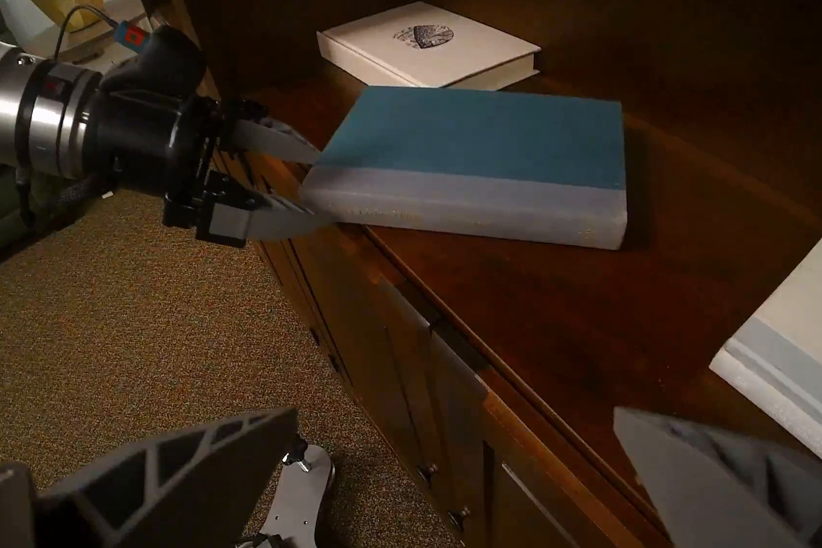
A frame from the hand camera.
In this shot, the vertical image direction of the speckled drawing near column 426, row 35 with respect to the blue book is up.
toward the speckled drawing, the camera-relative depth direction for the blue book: farther
